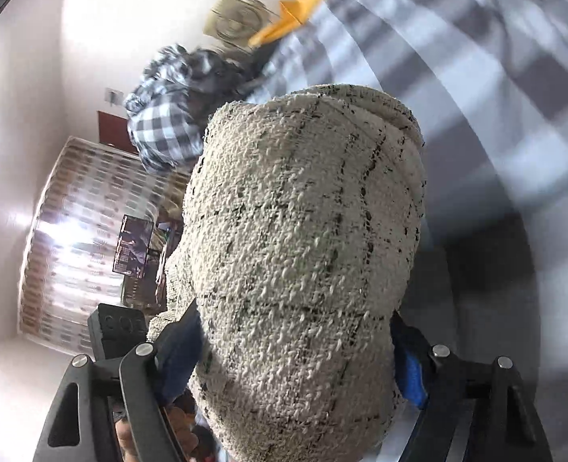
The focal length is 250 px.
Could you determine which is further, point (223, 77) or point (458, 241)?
point (223, 77)

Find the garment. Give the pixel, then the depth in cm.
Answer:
(304, 251), 8.2 cm

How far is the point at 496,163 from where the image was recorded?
142mm

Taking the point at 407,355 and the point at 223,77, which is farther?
the point at 223,77

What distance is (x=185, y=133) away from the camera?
1.252 metres

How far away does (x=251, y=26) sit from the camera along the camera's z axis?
1.233 metres

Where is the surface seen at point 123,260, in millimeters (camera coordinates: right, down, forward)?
(-1539, 269, 1987)

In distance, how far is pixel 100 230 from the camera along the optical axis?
2694mm

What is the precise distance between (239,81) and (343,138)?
918 mm

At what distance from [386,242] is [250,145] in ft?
0.218

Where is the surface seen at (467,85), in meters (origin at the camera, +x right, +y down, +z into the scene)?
(0.190, -0.155, 0.171)

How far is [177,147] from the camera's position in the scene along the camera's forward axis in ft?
4.287

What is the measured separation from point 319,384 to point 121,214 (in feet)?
12.155

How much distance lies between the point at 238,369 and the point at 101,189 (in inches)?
150.73

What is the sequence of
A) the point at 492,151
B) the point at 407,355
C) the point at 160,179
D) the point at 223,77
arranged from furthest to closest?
the point at 160,179, the point at 223,77, the point at 492,151, the point at 407,355

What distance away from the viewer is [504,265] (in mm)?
127

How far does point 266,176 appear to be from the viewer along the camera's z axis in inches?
3.53

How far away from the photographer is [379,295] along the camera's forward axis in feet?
0.276
